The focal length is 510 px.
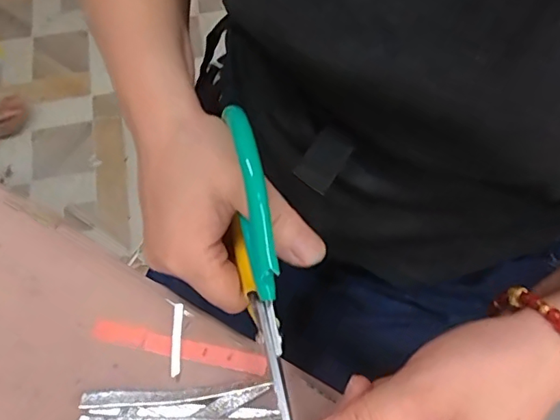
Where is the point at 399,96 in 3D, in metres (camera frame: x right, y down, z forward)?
(0.062, -0.059, 0.266)

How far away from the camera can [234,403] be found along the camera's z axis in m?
0.27

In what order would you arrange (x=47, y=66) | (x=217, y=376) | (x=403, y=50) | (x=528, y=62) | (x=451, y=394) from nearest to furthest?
(x=451, y=394) → (x=528, y=62) → (x=403, y=50) → (x=217, y=376) → (x=47, y=66)

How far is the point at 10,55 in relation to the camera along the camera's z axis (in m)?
1.36

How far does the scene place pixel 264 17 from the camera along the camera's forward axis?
26.8 centimetres

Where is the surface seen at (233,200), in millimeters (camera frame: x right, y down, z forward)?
(-23, -5, 254)

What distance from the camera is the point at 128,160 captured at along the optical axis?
1174mm

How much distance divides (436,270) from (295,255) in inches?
7.35

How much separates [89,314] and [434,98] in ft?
0.73

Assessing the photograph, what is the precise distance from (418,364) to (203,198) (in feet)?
0.41

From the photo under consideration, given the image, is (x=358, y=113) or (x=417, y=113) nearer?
(x=417, y=113)

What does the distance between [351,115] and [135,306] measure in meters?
0.17

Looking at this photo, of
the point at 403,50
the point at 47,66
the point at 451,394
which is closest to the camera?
the point at 451,394

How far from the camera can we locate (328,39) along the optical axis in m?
0.26

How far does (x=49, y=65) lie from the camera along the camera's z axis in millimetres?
1325

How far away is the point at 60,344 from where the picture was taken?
0.29 metres

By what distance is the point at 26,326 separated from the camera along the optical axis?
0.30 meters

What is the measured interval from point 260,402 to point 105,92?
3.814 feet

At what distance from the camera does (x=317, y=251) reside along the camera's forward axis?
0.24 metres

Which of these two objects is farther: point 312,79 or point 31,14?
point 31,14

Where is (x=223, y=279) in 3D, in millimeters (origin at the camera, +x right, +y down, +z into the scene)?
(-29, 36, 270)

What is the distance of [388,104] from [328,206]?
11.3 cm
